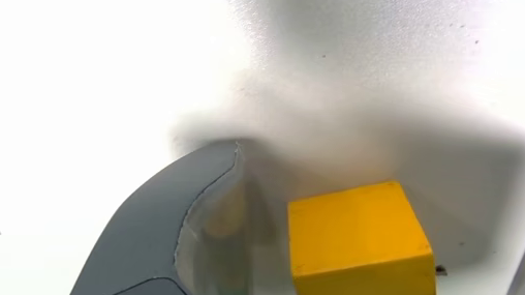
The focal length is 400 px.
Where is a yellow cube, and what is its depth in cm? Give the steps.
Location: (359, 244)
Edges: (290, 262), (430, 253)
Size in pixels = sqrt((430 - 290)**2 + (262 - 253)**2) = 140 px
True size ~ 3.9 cm
Distance = focal length * true size / size in pixels = 400 * 3.9 / 140 = 11.1 cm
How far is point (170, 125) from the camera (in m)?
0.140
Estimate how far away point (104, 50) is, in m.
0.127
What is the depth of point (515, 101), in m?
0.127
